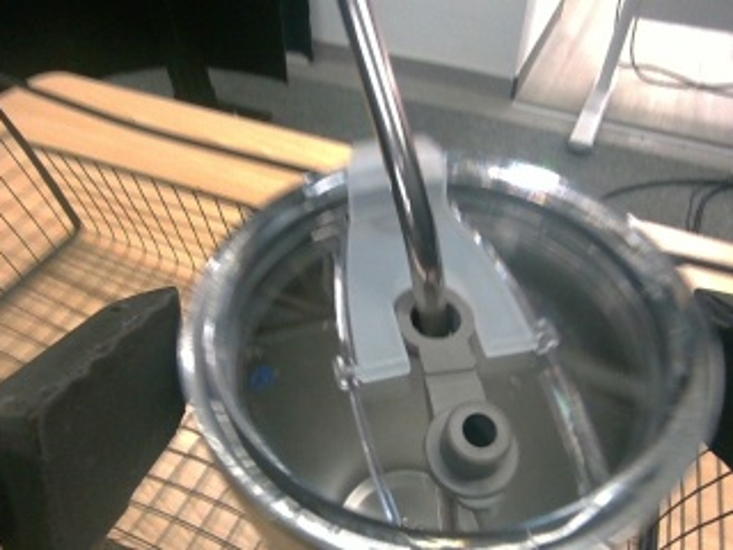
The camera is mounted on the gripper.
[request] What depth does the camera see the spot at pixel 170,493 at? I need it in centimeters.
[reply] around 22.6 cm
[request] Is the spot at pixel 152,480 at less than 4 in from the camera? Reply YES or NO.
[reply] NO
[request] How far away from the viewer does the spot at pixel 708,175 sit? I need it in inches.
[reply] around 55.8 in
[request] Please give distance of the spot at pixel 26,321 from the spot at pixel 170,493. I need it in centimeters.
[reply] around 15.1 cm
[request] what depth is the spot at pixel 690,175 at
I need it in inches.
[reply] around 55.9 in
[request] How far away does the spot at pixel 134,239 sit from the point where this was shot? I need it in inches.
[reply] around 13.4 in
